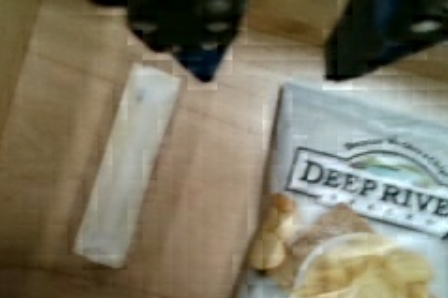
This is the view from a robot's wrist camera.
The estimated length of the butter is 11.7 centimetres.
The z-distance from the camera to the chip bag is 31.2 centimetres.
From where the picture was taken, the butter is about 33.5 centimetres away.
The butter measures 3.0 centimetres across.
